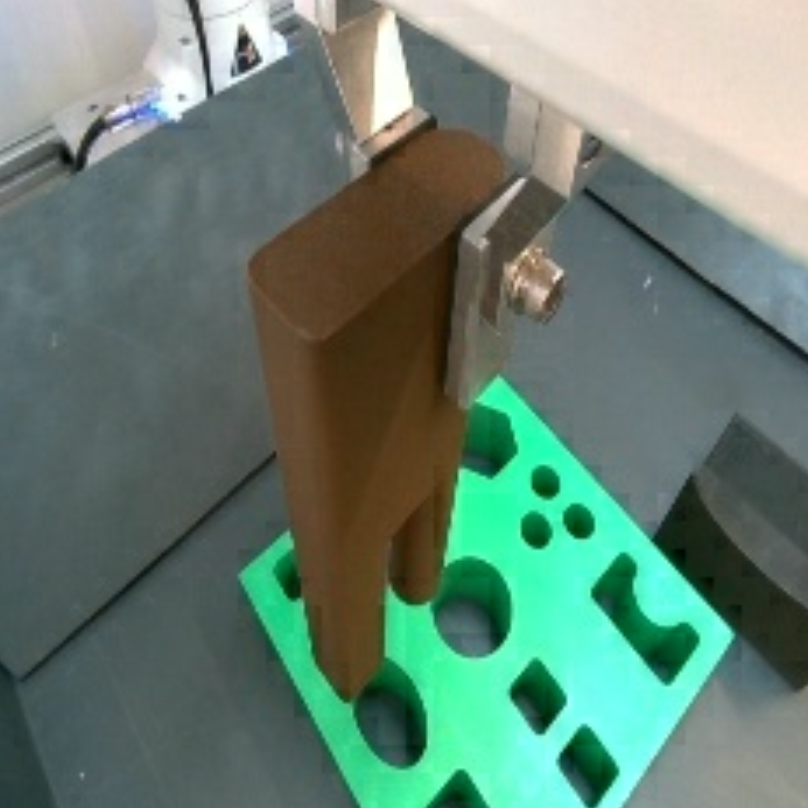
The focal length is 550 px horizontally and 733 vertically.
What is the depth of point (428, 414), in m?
0.148
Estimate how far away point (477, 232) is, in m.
0.116
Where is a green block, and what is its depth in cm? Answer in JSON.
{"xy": [603, 648], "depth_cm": 34.4}
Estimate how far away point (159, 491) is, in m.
0.422
